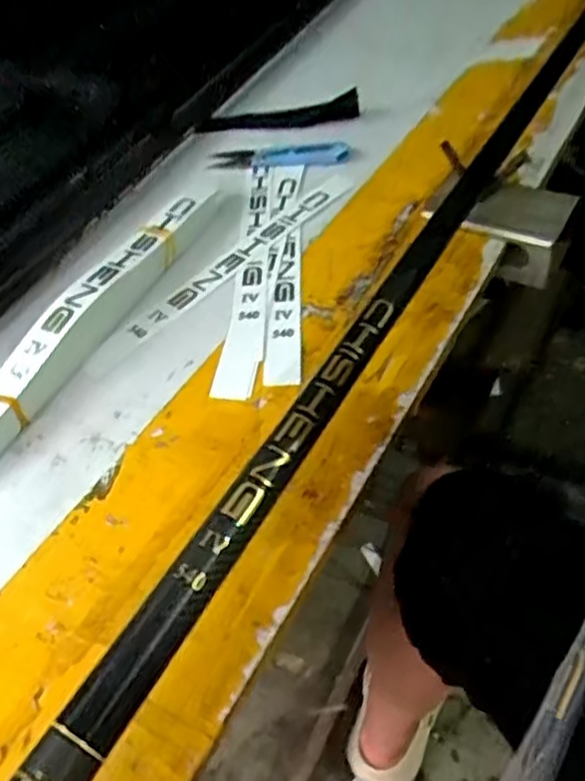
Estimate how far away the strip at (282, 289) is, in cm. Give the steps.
Endpoints: (286, 167), (281, 386)
Actual size ≈ 13.5 cm
Size in the image = sqrt((286 - 281)^2 + (386 - 167)^2) = 219 px
Focal length ≈ 680 px
Distance from the camera = focal length * actual size / size in the image = 680 * 13.5 / 219 = 41.9 cm
